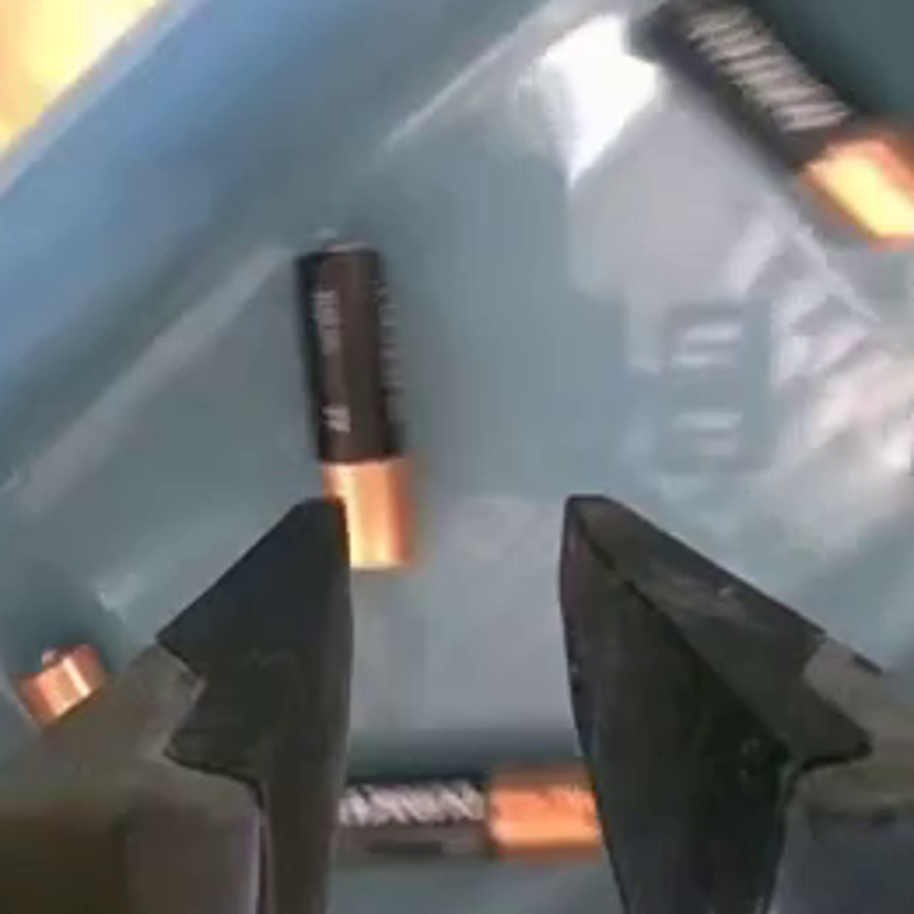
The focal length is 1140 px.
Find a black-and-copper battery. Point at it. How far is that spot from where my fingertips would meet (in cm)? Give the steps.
Where the fingertips would meet: at (449, 555), depth ≈ 10.9 cm
Black-and-copper battery: at (341, 274), depth ≈ 17.2 cm
Ahead = object depth - fingertip depth = 17.2 - 10.9 = 6.3 cm
Right of the fingertips ≈ -1.0 cm
Down from the fingertips ≈ -3.2 cm
Distance = √(ahead² + right² + down²) = √(6.3² + (-1.0)² + (-3.2)²) = 7.1 cm
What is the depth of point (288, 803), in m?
0.067
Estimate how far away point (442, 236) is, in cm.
18.1
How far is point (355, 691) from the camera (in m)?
0.193
